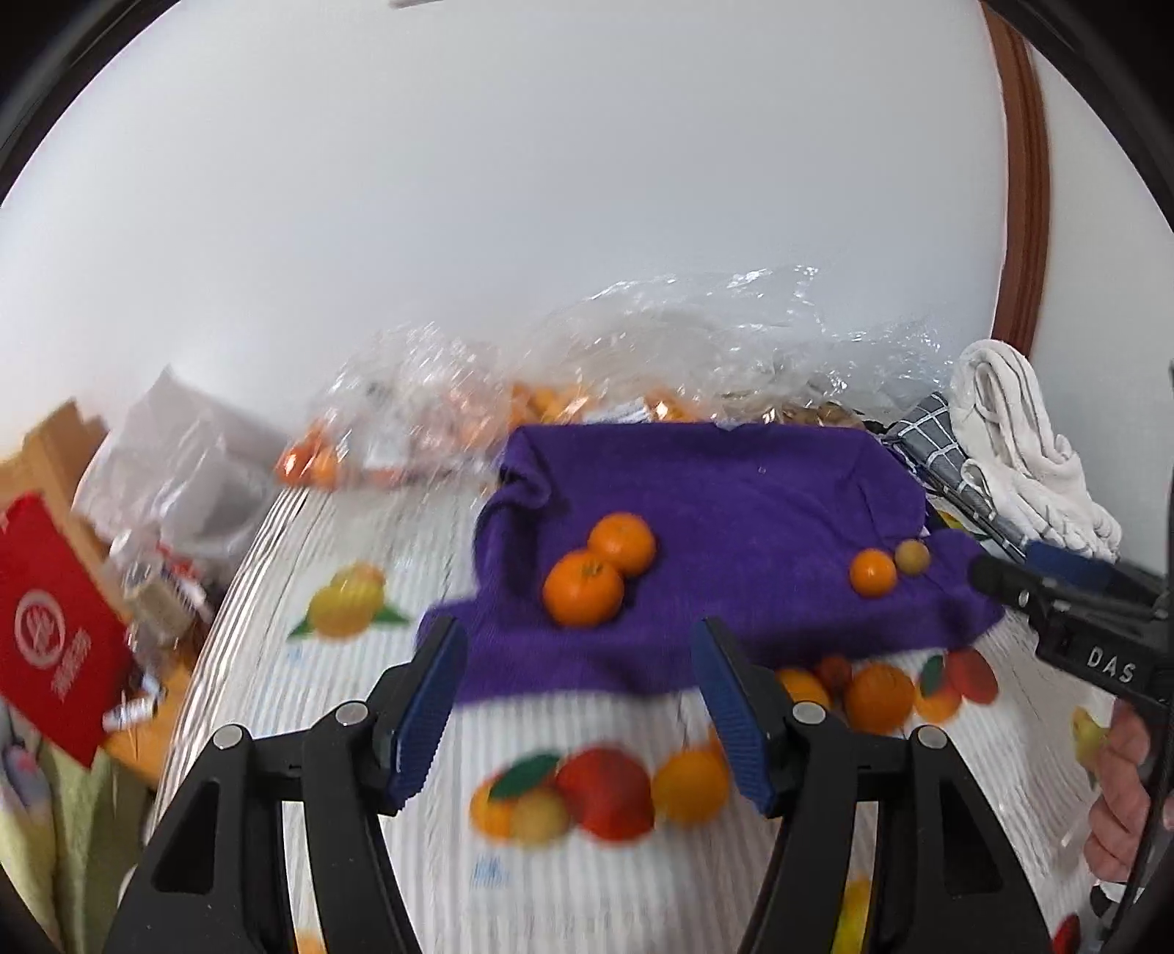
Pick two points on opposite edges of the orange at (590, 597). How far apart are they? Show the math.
Actual size ≈ 4.1 cm
Opposite edges: (550, 573), (615, 613)
Size in pixels = √((615 - 550)² + (613 - 573)²) = 76 px
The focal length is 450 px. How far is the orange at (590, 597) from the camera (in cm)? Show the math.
Depth = focal length · actual size / size in pixels = 450 · 4.1 / 76 = 24.3 cm
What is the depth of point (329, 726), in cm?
6.6
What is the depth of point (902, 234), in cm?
36.7
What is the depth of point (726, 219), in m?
0.370
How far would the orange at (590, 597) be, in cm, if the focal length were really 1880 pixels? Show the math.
Depth = focal length · actual size / size in pixels = 1880 · 4.1 / 76 = 101.4 cm
